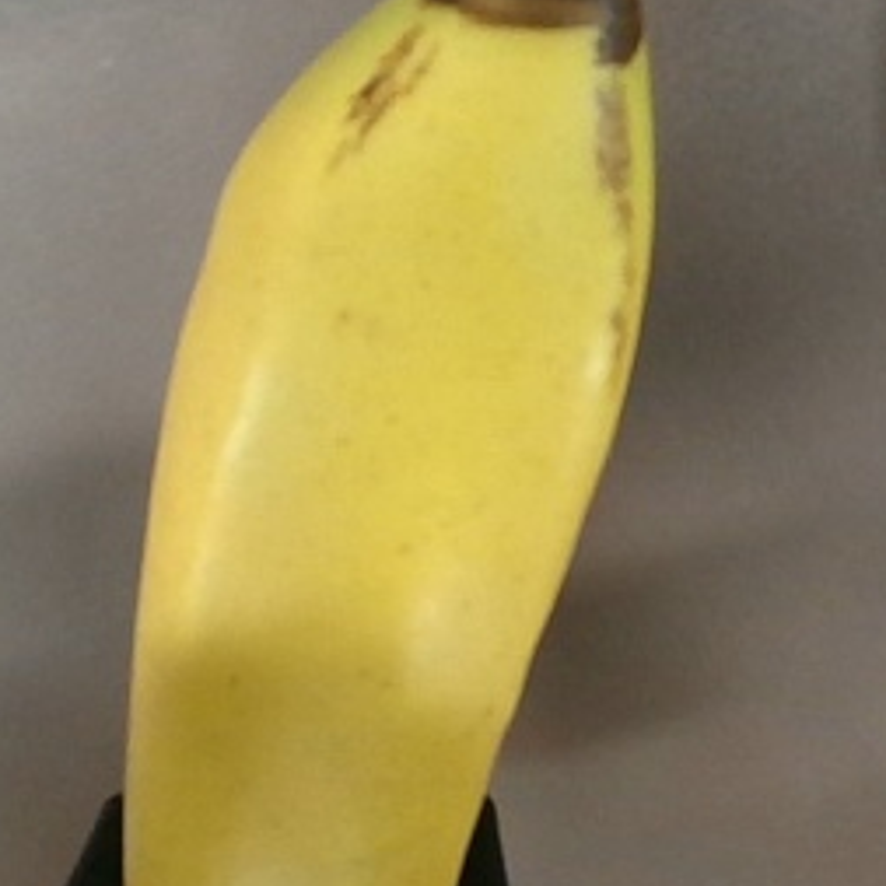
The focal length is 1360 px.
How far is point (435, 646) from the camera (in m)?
0.106
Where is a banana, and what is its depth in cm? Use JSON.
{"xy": [400, 365], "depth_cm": 10.0}
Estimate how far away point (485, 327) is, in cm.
10.0
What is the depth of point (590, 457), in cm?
10.6
